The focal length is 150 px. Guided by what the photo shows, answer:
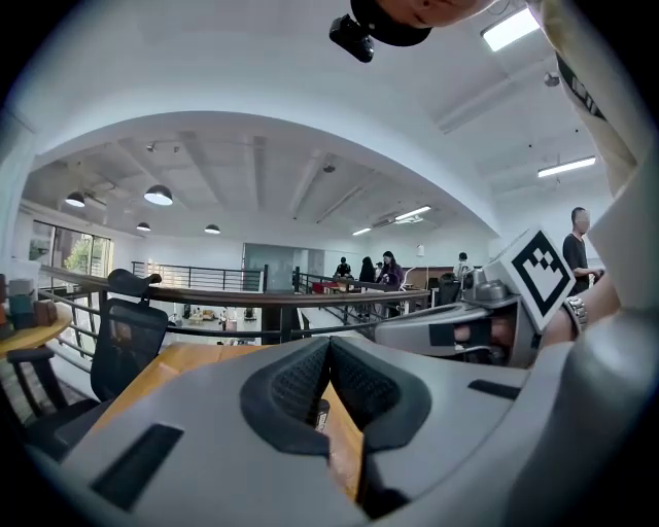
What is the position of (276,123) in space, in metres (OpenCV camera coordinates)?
(-0.437, -1.127, 0.966)

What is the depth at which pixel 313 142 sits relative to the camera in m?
1.199

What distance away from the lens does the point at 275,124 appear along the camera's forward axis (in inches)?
38.40

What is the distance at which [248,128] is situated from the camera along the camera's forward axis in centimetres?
96.9

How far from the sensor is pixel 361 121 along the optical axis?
1.281m

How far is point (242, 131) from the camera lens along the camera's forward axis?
988mm

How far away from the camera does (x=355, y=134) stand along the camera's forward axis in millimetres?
1232

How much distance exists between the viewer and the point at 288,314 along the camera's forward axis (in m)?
0.866

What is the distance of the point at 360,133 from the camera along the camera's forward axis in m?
1.256

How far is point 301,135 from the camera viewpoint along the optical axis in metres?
1.113
